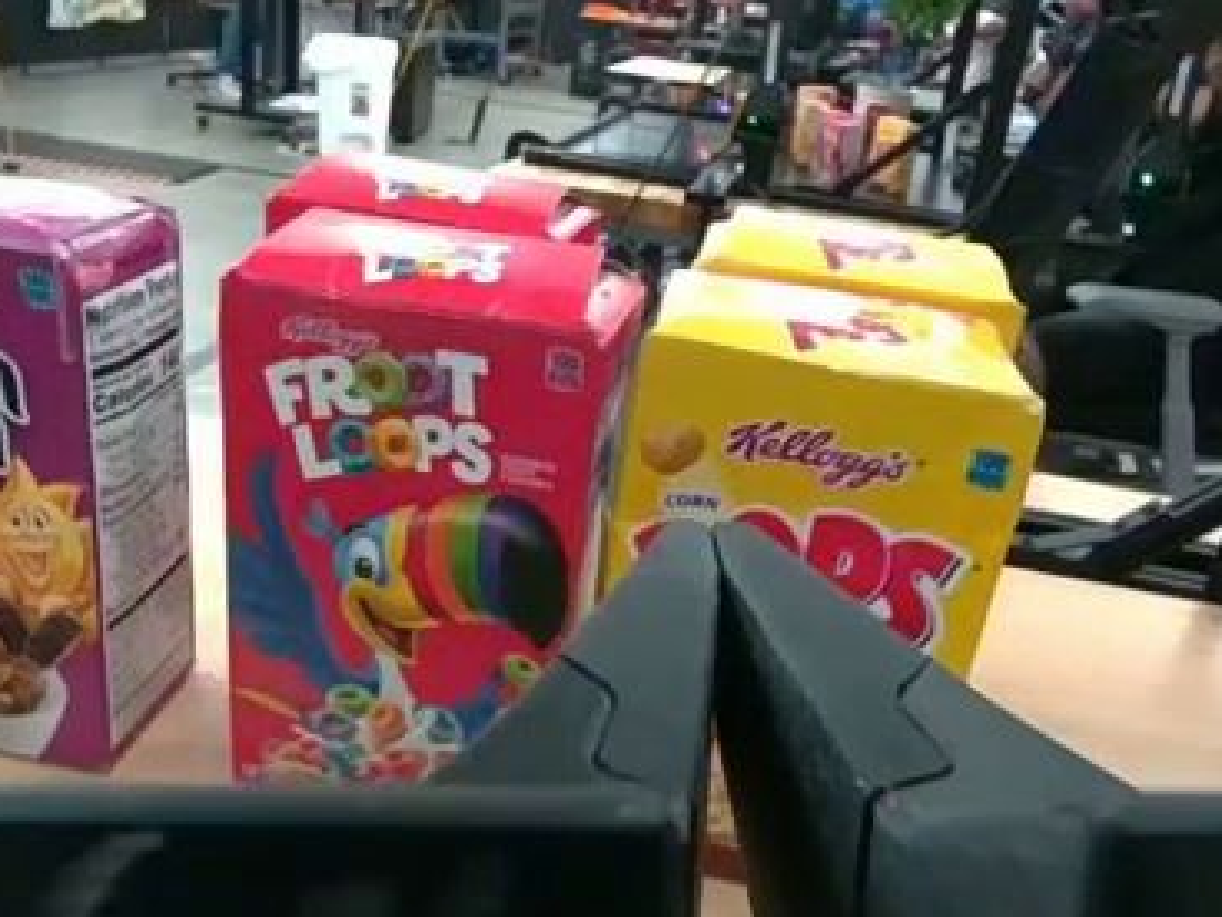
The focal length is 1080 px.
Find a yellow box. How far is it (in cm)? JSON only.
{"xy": [838, 410], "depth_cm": 19.4}
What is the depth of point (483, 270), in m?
0.20
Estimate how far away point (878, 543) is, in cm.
20.2
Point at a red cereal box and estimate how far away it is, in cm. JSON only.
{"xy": [383, 184], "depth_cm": 25.9}
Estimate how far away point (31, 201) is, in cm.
21.4
